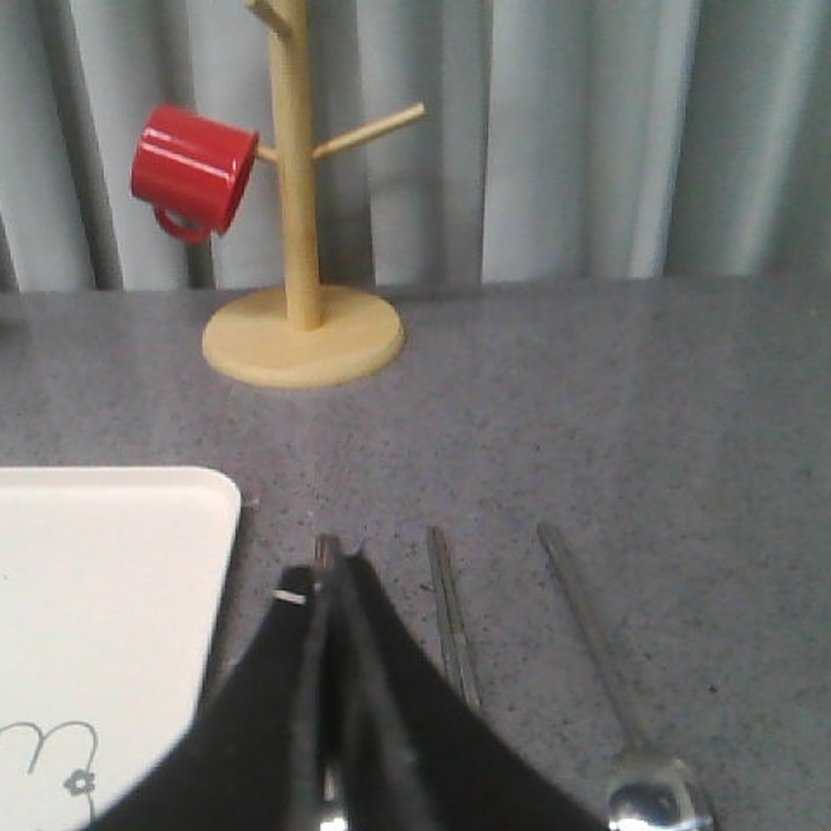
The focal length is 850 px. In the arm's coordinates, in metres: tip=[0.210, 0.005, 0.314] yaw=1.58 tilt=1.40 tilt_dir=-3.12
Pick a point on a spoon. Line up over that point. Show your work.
Spoon: pixel (657, 795)
Going straight down, the gripper lands: below the picture
Offset right in the picture ≈ 0.100 m
Offset up in the picture ≈ 0.109 m
Picture right, in the arm's axes = (cos(yaw), sin(yaw)) = (cos(1.58), sin(1.58)) = (-0.009, 1.000)
Picture up, in the arm's axes = (-sin(yaw), cos(yaw)) = (-1.000, -0.009)
Move = offset right * picture right + offset up * picture up = 0.100 * (-0.009, 1.000) + 0.109 * (-1.000, -0.009) = (-0.110, 0.099) m
New position = tip + move = (0.210, 0.005) + (-0.110, 0.099) = (0.100, 0.104) m
Distance to move = sqrt((-0.110)^2 + 0.099^2) = 0.148 m
Already lined up (within 0.02 m)? 0.148 >= 0.02, so no
